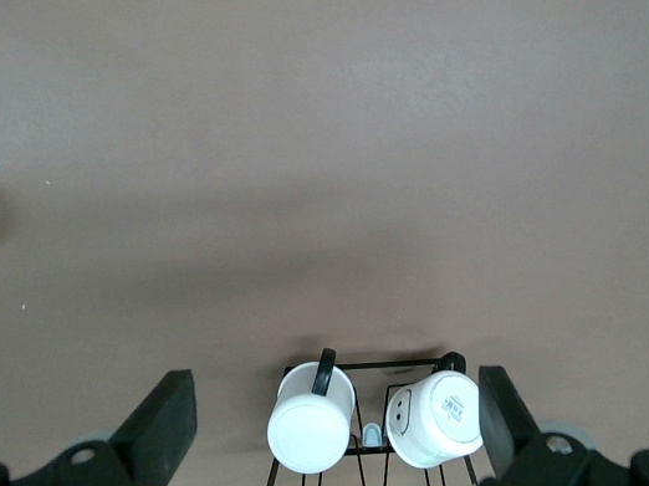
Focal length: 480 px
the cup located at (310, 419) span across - 7.9 cm.
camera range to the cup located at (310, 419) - 49.5 cm.
